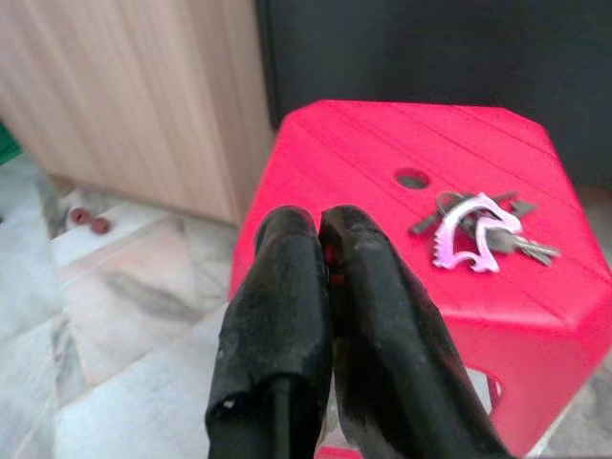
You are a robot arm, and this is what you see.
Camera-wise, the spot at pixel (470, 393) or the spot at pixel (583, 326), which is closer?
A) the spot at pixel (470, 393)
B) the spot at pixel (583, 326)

A

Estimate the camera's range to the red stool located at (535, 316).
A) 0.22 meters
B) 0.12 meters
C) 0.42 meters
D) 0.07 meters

A

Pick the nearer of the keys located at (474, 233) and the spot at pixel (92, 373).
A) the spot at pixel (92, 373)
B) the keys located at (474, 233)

B

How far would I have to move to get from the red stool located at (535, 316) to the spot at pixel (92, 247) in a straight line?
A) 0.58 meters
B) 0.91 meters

B

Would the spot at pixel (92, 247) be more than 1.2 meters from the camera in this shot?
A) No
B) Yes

A

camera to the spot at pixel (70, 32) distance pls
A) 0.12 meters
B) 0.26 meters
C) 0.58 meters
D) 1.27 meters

C

